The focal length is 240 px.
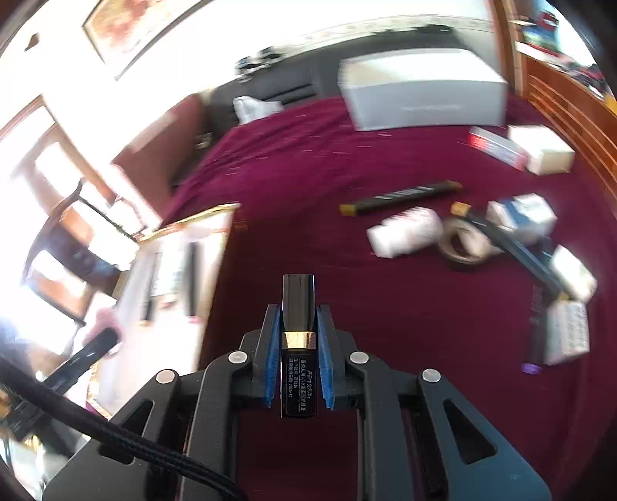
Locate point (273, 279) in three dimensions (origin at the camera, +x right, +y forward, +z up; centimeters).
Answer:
(-2.6, 26.9, -3.0)

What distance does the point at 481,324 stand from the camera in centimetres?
15.2

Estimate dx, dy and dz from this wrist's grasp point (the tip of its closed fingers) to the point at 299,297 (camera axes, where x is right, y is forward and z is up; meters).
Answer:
(0.000, -0.012, 0.015)

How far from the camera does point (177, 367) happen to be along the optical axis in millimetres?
238

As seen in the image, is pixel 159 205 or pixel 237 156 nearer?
pixel 237 156

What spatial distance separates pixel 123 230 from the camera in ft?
2.28

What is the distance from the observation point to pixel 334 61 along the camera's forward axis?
102.2cm

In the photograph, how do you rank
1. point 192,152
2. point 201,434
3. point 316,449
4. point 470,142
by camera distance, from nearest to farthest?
point 201,434 < point 316,449 < point 470,142 < point 192,152

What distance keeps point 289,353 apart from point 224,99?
1.72 meters

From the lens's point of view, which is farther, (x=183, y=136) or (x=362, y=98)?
(x=183, y=136)

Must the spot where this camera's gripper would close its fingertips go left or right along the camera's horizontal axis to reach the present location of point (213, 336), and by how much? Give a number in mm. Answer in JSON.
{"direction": "left", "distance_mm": 85}

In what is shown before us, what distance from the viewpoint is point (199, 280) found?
0.31 meters

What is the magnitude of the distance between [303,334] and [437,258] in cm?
17.4

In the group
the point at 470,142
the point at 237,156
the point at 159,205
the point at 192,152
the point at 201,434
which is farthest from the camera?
the point at 192,152

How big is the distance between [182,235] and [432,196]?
36.5 cm

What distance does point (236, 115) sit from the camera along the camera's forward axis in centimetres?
135.3

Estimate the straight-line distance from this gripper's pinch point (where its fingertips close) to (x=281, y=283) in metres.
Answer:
0.13

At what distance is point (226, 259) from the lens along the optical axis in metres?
0.28

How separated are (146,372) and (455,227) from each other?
1.361 feet

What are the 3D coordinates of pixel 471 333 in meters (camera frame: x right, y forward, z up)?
(0.148, 0.152, -0.068)

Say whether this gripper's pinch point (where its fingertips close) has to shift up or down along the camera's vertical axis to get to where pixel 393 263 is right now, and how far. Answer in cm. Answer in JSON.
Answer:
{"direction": "up", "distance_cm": 2.6}

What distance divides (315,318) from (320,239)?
176 mm

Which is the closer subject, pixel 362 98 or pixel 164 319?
pixel 164 319

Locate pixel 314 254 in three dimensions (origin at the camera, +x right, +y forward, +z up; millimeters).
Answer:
(21, 268, -1)

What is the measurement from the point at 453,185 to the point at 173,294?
39.8 centimetres

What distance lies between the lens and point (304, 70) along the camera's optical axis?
110.1 cm

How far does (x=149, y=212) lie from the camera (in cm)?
126.1
